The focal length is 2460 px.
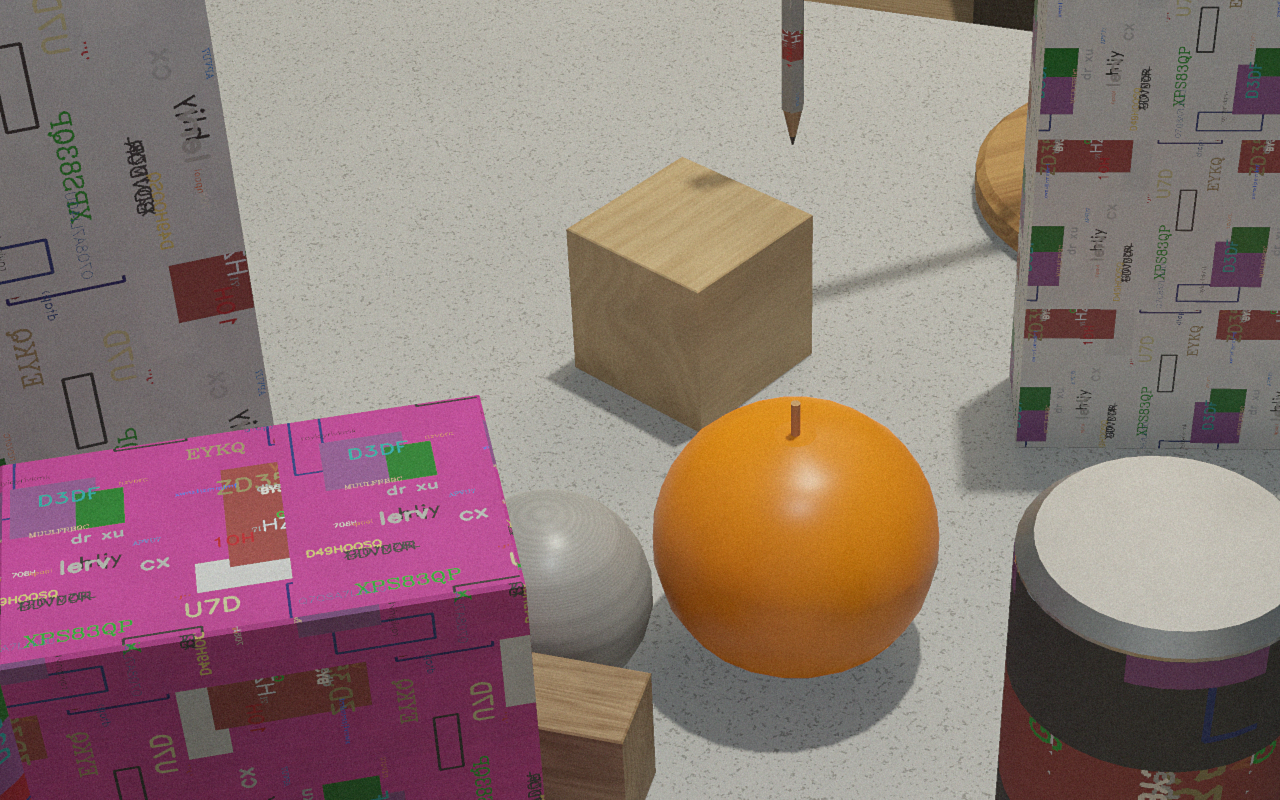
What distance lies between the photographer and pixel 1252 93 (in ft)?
2.205

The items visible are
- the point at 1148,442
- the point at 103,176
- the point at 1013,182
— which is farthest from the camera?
the point at 1013,182

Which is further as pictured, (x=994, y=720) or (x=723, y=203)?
(x=723, y=203)

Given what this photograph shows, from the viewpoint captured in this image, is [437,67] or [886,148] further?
[437,67]

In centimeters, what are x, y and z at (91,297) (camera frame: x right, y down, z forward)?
(-14.5, -2.7, 65.0)

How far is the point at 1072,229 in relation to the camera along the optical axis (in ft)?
2.306

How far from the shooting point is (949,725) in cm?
66.1

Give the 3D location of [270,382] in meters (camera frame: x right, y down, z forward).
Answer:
(-0.119, -0.006, 0.794)

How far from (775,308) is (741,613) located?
0.507ft

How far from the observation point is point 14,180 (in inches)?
24.54

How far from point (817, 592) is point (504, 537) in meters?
0.155

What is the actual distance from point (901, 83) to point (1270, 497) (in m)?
0.412

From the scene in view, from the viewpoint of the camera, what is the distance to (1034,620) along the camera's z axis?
20.84 inches

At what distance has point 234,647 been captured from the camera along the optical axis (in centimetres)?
48.2

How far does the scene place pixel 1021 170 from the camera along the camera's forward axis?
0.851 metres

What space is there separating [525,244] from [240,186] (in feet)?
0.371

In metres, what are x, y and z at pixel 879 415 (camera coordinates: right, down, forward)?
(0.075, 0.005, 0.768)

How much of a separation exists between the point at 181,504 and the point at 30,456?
17.8 centimetres

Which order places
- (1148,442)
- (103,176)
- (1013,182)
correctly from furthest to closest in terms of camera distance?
(1013,182) → (1148,442) → (103,176)

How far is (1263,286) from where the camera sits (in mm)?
711

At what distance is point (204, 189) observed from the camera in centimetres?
64.2

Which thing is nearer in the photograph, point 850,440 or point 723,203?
point 850,440

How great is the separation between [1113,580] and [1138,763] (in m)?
0.041
